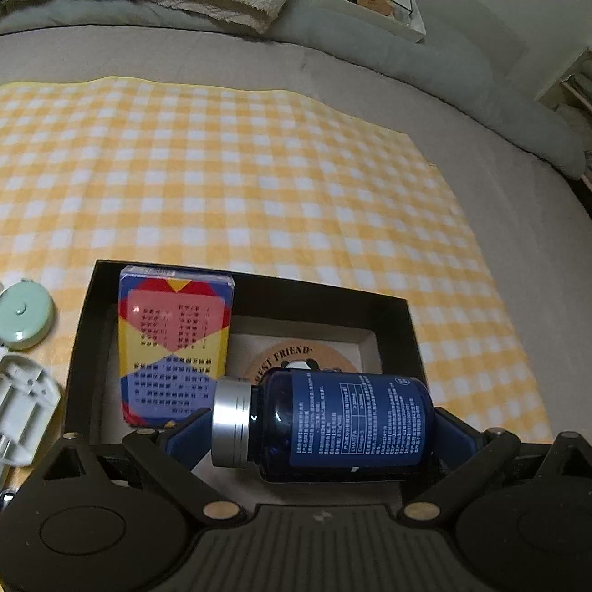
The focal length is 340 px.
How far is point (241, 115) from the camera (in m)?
0.361
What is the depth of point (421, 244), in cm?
38.8
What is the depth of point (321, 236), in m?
0.318
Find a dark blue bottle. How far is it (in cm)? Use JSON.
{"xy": [316, 426], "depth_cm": 12.2}
